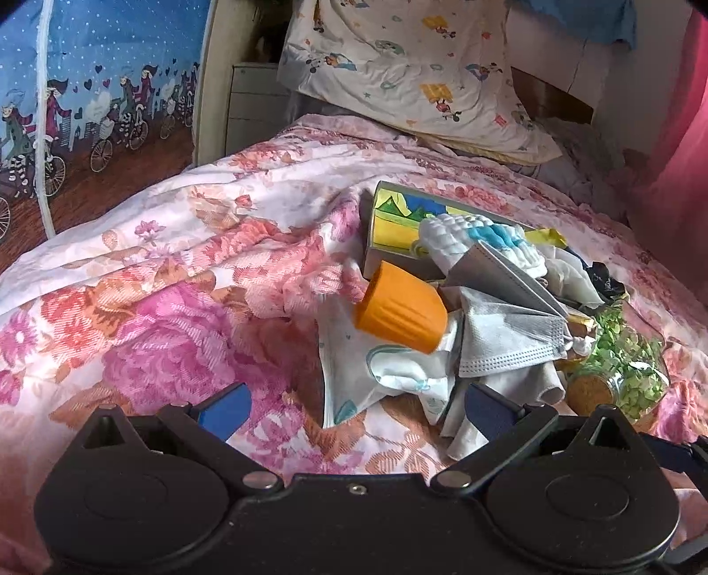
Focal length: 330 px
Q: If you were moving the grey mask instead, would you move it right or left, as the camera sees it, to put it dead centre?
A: Left.
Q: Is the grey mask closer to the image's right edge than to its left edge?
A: Yes.
